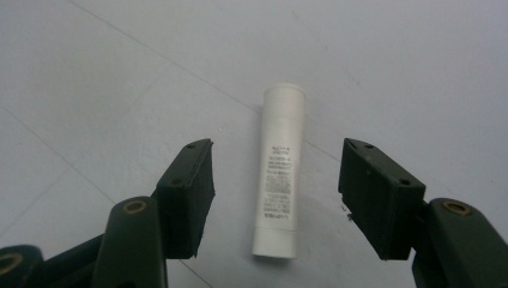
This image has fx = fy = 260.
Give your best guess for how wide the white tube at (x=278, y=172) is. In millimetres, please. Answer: 18 millimetres
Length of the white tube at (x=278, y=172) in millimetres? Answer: 89 millimetres
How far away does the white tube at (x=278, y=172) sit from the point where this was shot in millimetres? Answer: 127 millimetres
